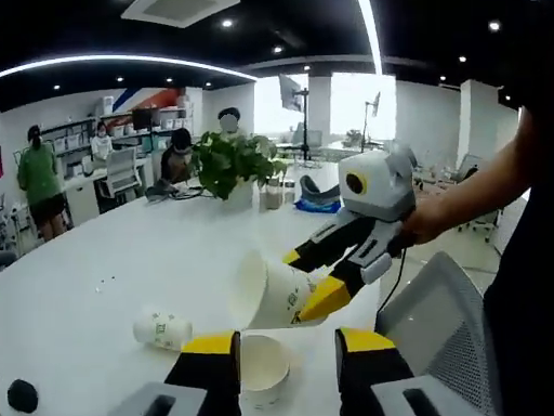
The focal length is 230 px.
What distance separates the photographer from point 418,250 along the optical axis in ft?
6.668

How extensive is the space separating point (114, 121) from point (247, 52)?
11.465 ft

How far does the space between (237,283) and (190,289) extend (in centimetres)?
31.6

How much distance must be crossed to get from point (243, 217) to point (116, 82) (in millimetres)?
5707

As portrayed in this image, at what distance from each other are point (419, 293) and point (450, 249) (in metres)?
2.406

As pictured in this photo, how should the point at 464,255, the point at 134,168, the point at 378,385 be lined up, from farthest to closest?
the point at 134,168, the point at 464,255, the point at 378,385

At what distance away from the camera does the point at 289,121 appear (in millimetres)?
5678

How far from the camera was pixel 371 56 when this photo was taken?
13.068ft

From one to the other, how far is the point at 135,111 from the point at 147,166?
50.26 inches

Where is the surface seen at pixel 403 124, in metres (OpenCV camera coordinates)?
(3.004, -2.080, 4.665)

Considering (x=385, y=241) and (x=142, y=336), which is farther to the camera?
(x=142, y=336)

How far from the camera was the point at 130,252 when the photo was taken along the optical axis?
0.587 meters

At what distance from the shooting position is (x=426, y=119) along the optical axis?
4363mm

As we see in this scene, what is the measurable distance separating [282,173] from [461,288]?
78.3 cm

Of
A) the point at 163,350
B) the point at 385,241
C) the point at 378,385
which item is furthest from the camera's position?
the point at 163,350

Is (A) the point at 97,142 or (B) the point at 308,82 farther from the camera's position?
(B) the point at 308,82

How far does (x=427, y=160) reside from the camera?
454.8cm

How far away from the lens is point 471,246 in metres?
1.995

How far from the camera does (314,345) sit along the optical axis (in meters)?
0.323

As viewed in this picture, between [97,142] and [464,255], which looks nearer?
[464,255]

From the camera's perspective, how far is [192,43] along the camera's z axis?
134.97 inches

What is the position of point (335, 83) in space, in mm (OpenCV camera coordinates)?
(1479, -3223, 5158)

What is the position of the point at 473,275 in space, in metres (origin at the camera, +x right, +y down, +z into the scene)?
(1.891, 0.614, 1.523)
